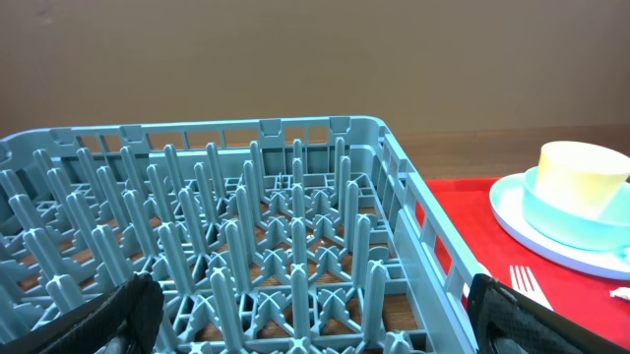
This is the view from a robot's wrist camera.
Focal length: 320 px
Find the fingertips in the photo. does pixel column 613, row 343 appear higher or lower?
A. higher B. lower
B. lower
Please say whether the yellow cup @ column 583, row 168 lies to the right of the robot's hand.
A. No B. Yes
B. Yes
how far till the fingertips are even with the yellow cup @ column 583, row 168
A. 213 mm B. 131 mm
A. 213 mm
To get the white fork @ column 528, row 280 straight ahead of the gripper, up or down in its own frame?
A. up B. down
B. down
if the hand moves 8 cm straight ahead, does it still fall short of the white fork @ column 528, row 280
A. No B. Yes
B. Yes
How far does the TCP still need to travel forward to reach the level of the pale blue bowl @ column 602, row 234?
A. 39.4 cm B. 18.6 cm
B. 18.6 cm
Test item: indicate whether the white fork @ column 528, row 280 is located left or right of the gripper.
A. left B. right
B. right
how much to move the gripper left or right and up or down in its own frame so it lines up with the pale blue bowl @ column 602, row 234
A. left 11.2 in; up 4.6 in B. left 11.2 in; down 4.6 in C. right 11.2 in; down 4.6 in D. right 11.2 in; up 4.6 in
C. right 11.2 in; down 4.6 in
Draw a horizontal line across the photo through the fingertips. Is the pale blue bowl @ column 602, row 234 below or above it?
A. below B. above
B. above
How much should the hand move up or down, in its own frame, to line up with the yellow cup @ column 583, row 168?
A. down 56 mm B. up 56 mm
A. down 56 mm
